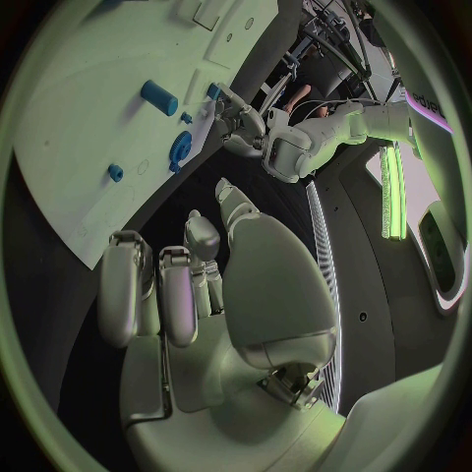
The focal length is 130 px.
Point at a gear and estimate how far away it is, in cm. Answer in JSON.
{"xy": [181, 149], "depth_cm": 23.5}
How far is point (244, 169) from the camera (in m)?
1.273
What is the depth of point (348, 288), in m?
1.067
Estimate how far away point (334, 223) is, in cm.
163.1
